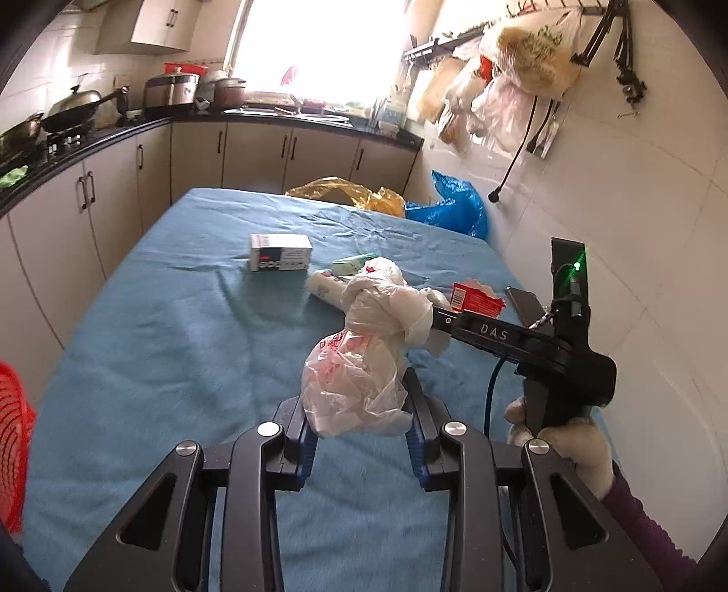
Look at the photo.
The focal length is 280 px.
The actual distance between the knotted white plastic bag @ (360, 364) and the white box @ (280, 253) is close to 27 cm.
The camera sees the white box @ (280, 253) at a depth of 33 cm.
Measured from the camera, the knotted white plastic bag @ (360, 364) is 10 cm away.
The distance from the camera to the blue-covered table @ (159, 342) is 22 cm.
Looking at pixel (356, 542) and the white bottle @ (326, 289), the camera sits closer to pixel (356, 542).
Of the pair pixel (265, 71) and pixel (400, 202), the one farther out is pixel (265, 71).
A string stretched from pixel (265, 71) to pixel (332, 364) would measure 218 cm.
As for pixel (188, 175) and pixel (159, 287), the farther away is pixel (188, 175).
